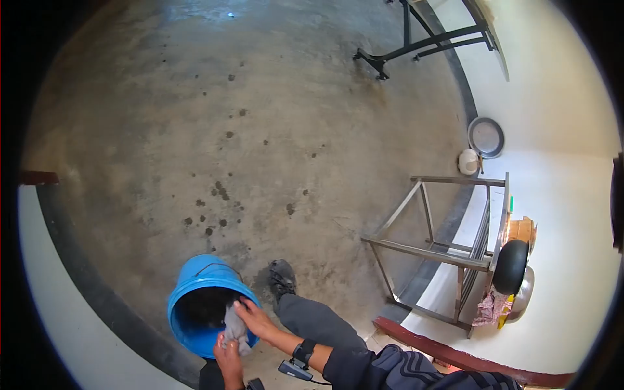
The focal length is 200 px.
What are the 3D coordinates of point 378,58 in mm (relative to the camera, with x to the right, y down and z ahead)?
(297, -779, 845)

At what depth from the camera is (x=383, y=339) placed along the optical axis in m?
1.273

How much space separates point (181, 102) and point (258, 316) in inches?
27.31

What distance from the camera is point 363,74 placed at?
939mm

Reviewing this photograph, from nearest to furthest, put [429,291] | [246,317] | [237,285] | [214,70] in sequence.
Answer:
[246,317], [237,285], [214,70], [429,291]

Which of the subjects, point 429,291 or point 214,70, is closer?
point 214,70

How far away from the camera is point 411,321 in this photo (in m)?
1.000

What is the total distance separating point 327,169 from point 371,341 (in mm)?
1272

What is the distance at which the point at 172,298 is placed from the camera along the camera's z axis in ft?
1.068

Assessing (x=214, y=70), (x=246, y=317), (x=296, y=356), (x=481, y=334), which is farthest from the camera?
(x=481, y=334)

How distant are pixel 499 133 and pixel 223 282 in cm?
340.5

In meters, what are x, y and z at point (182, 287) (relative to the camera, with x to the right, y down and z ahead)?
(-0.322, 0.193, 0.344)

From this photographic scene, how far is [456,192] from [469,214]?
1.150 feet

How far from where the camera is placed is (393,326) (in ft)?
3.382

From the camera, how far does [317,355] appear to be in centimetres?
29.9

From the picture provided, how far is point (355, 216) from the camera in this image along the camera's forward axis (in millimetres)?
973

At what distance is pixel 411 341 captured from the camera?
889mm

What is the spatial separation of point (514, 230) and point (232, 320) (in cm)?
128.8

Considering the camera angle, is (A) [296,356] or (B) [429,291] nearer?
(A) [296,356]

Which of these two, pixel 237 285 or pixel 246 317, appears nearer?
pixel 246 317

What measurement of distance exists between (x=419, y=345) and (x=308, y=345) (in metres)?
0.949

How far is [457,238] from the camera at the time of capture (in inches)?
52.59

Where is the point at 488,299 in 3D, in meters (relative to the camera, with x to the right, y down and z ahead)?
(0.602, 0.356, 0.476)
